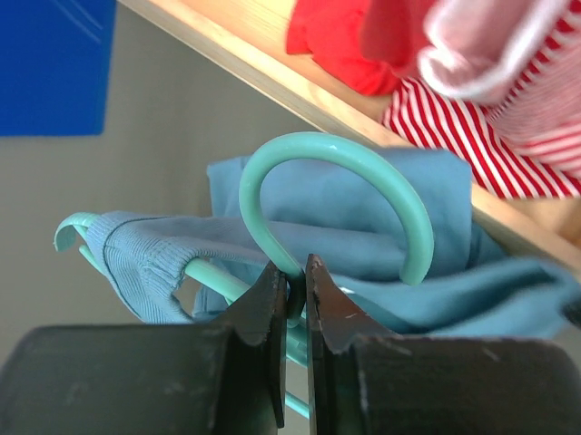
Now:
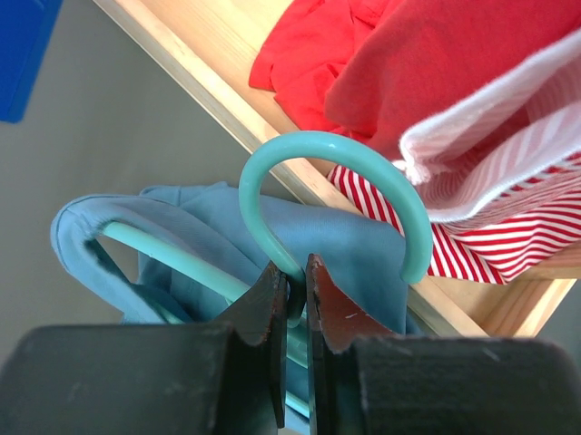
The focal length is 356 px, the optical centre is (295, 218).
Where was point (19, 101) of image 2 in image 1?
[98, 115]
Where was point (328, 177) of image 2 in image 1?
[377, 120]
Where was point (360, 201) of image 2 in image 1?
[413, 135]
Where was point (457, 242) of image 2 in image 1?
[524, 156]
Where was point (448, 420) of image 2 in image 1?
on the gripper
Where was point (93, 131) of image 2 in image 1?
[160, 127]
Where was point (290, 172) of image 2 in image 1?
[339, 122]
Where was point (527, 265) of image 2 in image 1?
out of view
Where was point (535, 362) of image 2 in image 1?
on the gripper
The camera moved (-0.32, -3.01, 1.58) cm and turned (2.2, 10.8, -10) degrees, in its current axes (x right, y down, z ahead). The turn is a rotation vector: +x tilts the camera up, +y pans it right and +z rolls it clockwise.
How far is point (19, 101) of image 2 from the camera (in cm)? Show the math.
Same point in image 1: (98, 115)
Lens distortion: small
With the camera's turn undone = (98, 115) rotated by (-2.2, -10.8, 10) degrees = (26, 75)
Parallax in y = 75 - 101 = -26 px
Pixels from centre = 75 - 218 = -143 px
Depth = (focal length * move down - pixels from centre * move ahead) / parallax = (356 * (-3.01) - (-143) * 1.58) / (-26) = (-1071.56 - (-225.94)) / (-26) = -845.62 / (-26) = 32.5 cm
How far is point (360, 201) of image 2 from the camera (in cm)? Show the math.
Same point in image 1: (413, 135)
Lens distortion: small
With the camera's turn undone = (413, 135) rotated by (-2.2, -10.8, 10) degrees = (352, 168)
Parallax in y = 168 - 201 = -33 px
Pixels from centre = 168 - 218 = -50 px
Depth = (focal length * move down - pixels from centre * move ahead) / parallax = (356 * (-3.01) - (-50) * 1.58) / (-33) = (-1071.56 - (-79)) / (-33) = -992.56 / (-33) = 30.1 cm
